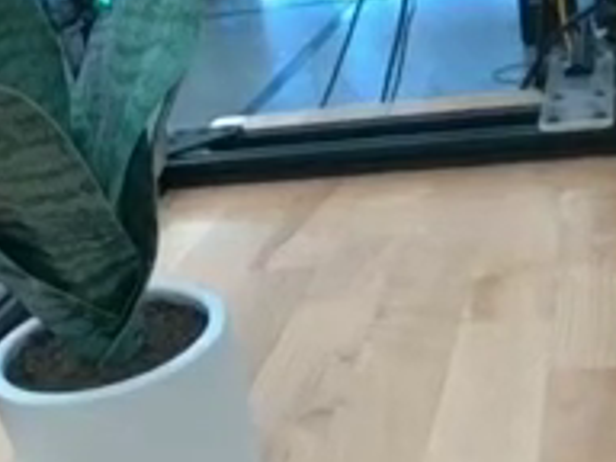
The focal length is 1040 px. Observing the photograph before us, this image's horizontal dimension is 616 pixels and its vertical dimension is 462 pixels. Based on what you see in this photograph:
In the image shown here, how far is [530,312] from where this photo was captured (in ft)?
1.692

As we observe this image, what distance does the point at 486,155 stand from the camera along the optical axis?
2.398ft

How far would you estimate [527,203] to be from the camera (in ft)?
2.130

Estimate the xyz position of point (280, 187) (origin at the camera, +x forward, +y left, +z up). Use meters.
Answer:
(0.756, 0.018, 0.029)

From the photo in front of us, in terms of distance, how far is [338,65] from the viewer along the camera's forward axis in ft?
11.735

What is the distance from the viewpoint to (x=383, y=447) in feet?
1.404

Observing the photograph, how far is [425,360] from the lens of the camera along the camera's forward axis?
1.607ft

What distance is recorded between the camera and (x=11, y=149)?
31.9 cm

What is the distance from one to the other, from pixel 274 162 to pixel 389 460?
0.396 metres

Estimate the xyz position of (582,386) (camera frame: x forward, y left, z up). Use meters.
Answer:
(0.443, -0.120, -0.068)

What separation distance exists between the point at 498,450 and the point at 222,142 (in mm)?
469

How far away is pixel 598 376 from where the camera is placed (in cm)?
44.9

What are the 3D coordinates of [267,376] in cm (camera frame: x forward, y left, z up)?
(50.4, 1.9, -7.2)

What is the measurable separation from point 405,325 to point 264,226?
0.193 meters

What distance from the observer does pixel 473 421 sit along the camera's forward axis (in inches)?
17.08
